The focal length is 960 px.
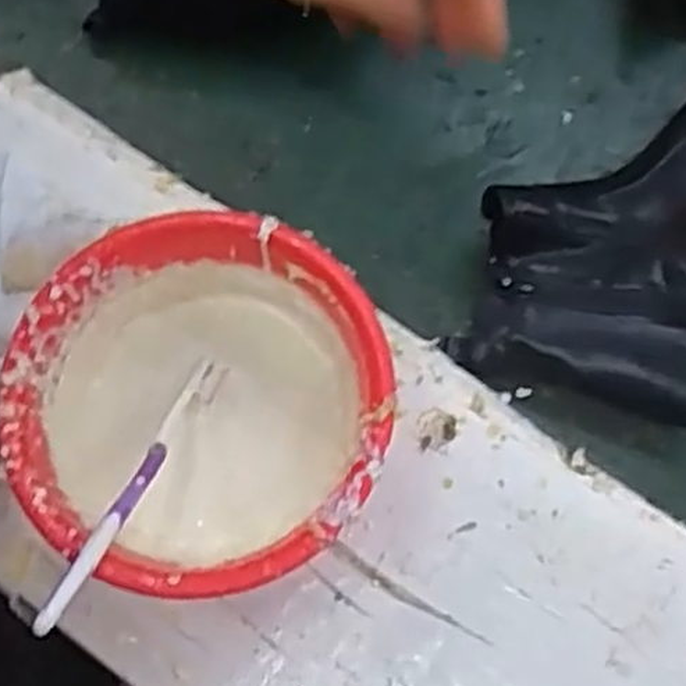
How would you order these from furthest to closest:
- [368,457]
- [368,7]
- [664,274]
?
[664,274] > [368,457] > [368,7]

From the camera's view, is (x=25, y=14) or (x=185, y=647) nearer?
(x=185, y=647)

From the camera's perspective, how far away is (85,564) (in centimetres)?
45.2

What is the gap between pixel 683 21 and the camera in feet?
2.16

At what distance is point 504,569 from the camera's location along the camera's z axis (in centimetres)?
52.2

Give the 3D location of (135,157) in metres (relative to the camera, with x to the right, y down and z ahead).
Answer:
(-0.131, -0.117, 0.606)

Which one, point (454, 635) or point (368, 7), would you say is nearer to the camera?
point (368, 7)

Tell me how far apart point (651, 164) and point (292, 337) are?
0.25 meters

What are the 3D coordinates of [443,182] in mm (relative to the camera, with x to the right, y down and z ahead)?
(67, -106, 634)

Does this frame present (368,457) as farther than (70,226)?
No

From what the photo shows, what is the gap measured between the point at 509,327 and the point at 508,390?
39mm

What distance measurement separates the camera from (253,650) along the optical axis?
0.51 meters

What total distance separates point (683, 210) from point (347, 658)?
328mm

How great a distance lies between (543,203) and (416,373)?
13.1 centimetres

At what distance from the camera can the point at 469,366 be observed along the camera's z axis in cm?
57.2

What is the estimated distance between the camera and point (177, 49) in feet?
2.17

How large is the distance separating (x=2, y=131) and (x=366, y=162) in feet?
0.76

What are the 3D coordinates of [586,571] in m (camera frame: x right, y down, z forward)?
(0.132, 0.124, 0.521)

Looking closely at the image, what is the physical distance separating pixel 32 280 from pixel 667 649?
1.337ft

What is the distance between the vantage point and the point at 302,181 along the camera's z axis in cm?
62.9

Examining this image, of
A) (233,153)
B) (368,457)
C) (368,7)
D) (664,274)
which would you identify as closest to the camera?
(368,7)

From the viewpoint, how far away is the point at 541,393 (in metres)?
0.58

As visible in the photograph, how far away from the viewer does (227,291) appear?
21.71 inches
